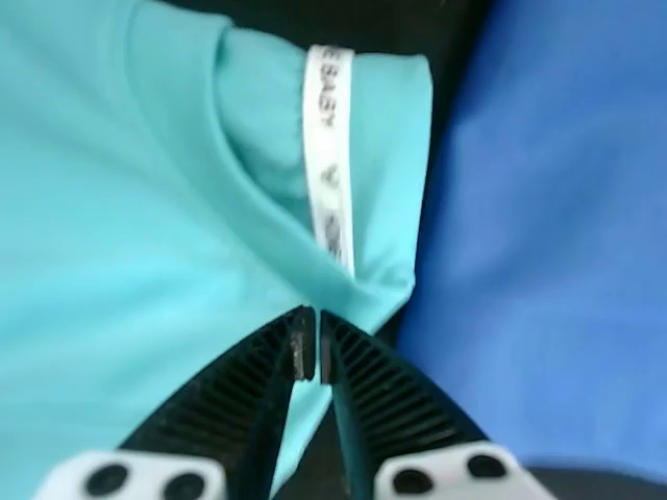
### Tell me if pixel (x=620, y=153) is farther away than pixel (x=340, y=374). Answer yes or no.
Yes.

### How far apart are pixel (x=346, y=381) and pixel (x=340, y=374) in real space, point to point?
Around 3mm.

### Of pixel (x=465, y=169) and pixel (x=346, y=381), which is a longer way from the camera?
Pixel (x=465, y=169).

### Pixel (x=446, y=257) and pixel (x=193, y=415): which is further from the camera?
Pixel (x=446, y=257).

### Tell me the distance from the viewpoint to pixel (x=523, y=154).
Around 137mm.

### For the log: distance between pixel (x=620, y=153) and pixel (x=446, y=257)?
Around 55mm.

